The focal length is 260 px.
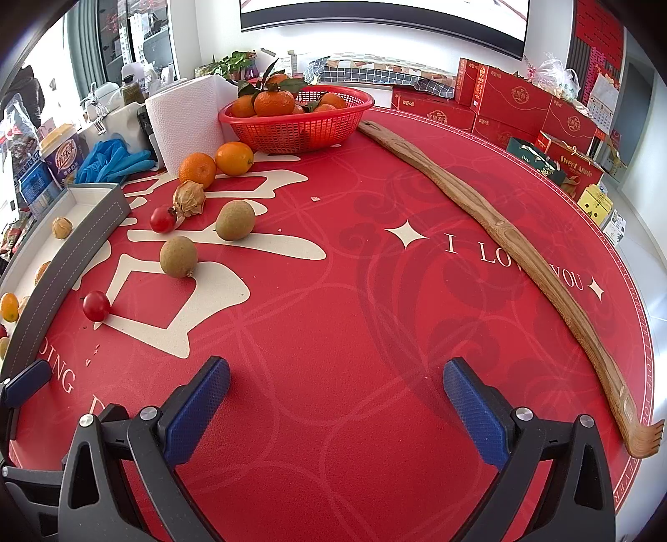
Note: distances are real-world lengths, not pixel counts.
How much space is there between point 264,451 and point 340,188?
0.185m

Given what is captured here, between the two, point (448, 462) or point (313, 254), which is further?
point (313, 254)

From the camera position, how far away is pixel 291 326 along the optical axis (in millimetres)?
126

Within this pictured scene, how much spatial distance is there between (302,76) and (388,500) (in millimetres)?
1833

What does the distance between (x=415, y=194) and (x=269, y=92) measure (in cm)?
17.1

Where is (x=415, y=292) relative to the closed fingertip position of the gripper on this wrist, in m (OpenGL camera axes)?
(0.043, 0.032, -0.009)

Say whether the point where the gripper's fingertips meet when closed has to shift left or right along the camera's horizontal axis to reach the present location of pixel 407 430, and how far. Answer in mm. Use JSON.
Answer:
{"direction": "right", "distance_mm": 30}

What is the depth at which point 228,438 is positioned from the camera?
9.2 cm

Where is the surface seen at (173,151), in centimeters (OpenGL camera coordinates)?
(-16.5, 13.6, -19.7)

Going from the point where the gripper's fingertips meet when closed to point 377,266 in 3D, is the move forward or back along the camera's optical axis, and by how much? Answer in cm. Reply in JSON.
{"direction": "forward", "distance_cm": 1.9}

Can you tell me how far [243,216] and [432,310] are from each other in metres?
0.124

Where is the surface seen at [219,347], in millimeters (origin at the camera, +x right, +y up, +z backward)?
(-59, -31, -118)

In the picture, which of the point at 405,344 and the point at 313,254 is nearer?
the point at 405,344

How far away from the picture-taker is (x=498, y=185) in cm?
21.7

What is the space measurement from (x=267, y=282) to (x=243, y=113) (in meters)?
0.206

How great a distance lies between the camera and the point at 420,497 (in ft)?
0.253

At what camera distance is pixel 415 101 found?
3.210 ft

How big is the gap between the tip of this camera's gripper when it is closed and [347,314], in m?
0.022

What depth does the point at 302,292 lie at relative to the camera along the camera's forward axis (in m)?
0.138

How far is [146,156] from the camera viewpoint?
0.232m

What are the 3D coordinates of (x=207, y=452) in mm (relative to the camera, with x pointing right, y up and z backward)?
(-58, -75, -87)

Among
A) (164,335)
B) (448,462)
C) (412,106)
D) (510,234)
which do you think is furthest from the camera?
(412,106)

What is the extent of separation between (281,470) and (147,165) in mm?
347

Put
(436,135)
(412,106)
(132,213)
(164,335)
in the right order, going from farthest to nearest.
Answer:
(412,106) → (436,135) → (132,213) → (164,335)

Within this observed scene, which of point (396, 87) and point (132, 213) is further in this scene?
point (396, 87)

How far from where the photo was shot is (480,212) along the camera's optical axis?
0.565 feet

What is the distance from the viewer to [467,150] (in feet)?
0.869
